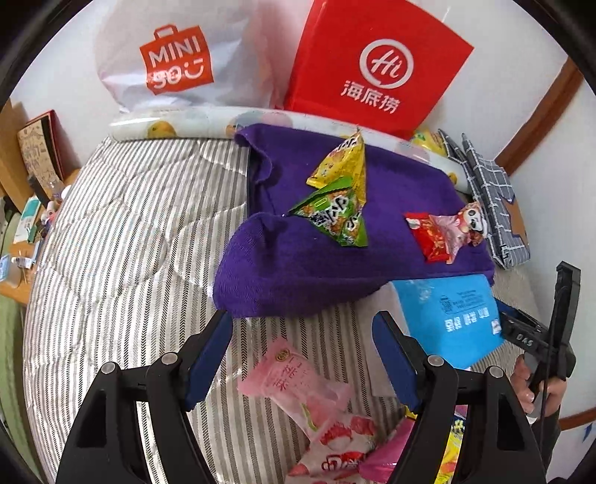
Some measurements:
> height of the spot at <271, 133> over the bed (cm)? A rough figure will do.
3
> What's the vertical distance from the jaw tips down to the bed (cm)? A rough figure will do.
5
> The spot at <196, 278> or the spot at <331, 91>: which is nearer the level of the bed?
spot at <196, 278>
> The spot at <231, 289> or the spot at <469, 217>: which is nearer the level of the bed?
spot at <231, 289>
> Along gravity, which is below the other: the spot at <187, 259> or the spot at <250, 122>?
spot at <187, 259>
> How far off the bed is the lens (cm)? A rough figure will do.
18
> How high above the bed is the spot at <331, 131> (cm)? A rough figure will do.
4
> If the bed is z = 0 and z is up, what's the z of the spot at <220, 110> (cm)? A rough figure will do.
4
